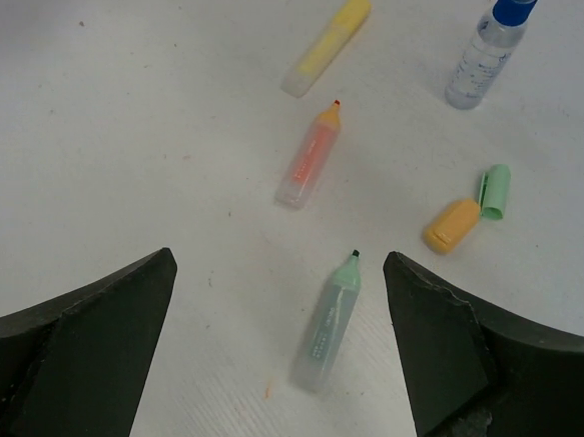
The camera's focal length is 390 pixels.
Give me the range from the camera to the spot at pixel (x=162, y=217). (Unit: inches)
12.7 inches
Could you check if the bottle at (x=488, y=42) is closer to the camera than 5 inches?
No
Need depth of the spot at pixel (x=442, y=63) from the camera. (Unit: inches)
14.0 inches
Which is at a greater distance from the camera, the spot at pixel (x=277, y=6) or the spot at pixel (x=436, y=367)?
The spot at pixel (x=277, y=6)
